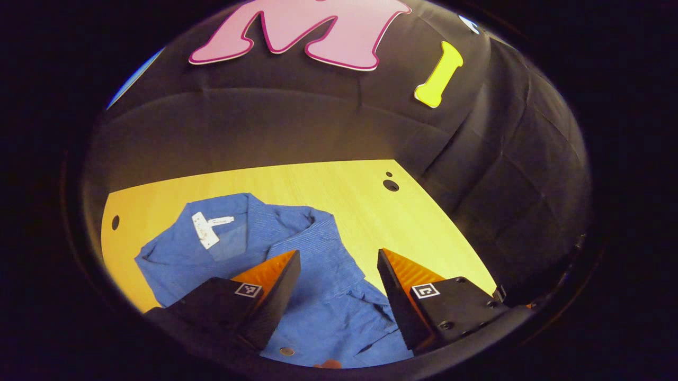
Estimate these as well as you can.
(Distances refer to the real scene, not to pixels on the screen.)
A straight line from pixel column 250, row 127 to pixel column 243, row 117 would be 29mm long.
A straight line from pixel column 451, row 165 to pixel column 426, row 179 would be 148mm long.
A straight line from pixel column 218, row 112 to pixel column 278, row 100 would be 116mm long.
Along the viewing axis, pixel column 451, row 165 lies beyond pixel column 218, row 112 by 433mm.
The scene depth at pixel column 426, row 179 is 725mm.
